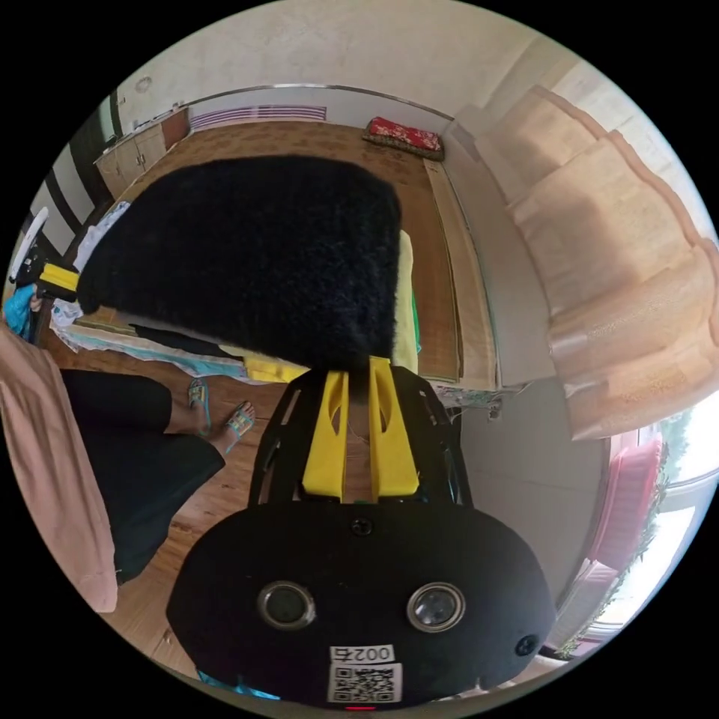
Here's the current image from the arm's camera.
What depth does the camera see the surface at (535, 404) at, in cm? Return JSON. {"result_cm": 61}
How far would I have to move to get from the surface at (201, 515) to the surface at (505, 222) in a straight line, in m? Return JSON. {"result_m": 1.99}
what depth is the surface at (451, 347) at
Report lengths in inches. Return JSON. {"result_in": 26}
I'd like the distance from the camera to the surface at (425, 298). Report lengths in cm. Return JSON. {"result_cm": 69}
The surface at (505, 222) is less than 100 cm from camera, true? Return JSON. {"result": true}
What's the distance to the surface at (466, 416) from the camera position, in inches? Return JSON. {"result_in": 40}
